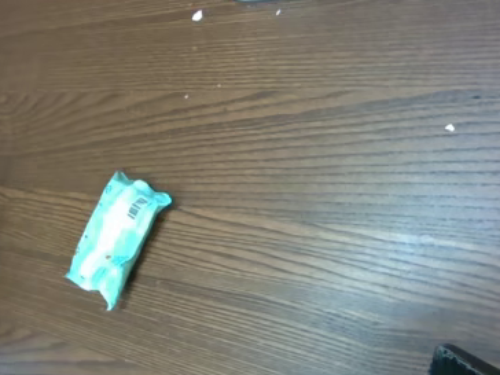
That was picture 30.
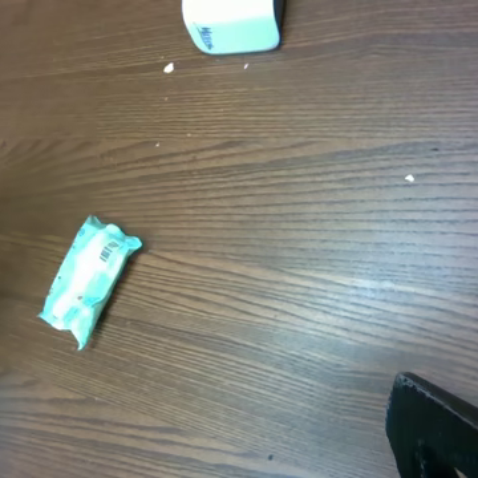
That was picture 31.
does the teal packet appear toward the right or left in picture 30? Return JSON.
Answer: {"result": "left"}
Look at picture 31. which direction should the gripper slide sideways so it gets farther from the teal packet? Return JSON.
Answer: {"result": "right"}
